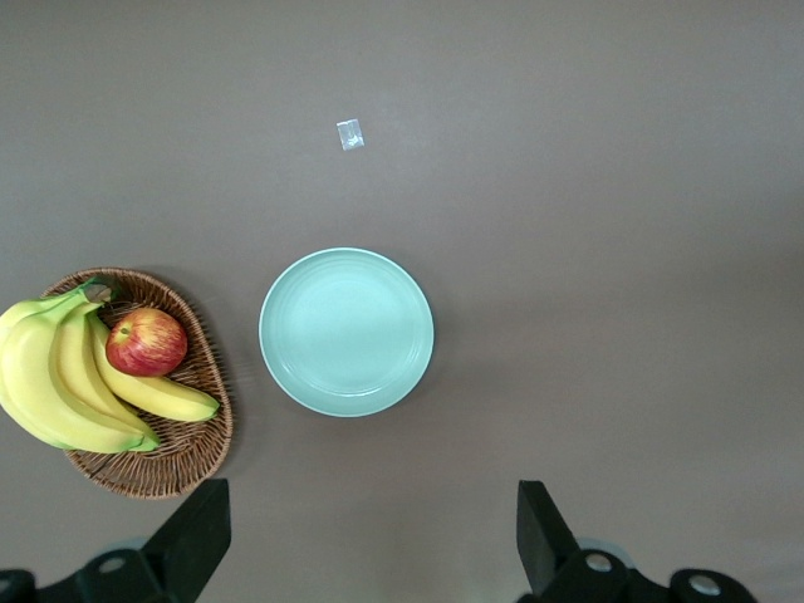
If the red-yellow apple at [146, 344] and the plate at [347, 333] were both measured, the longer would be the plate.
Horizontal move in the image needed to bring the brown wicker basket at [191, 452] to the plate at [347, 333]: right.
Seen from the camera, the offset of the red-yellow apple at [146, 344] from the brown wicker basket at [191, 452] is 0.008 m to the left, 0.138 m up and 0.087 m back.
